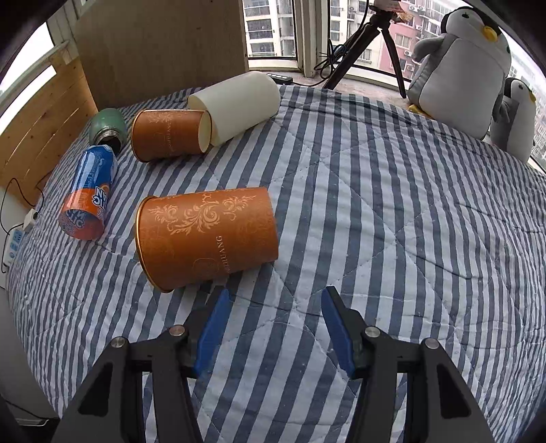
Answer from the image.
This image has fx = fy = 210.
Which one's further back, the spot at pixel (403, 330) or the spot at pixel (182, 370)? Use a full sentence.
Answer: Comparing the spot at pixel (403, 330) with the spot at pixel (182, 370), the object at greater depth is the spot at pixel (403, 330).
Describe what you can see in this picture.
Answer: Two dark gripper fingers reach over a striped quilted cloth with pots or cups, a can and another container lying on it, while plush penguins and a tripod stand near a window behind.
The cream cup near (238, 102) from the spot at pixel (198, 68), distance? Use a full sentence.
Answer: The segment joining the cream cup near (238, 102) and the spot at pixel (198, 68) has a length of 23.5 centimetres.
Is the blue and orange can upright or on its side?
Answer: Lying on its side.
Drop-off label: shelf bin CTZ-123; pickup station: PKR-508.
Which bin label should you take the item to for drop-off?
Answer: The drop-off bin label is CTZ-123.
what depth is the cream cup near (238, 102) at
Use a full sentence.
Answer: From the viewpoint of this photo, the cream cup near (238, 102) is 19.4 centimetres away.
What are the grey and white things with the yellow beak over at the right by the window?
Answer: They are plush toy penguins.
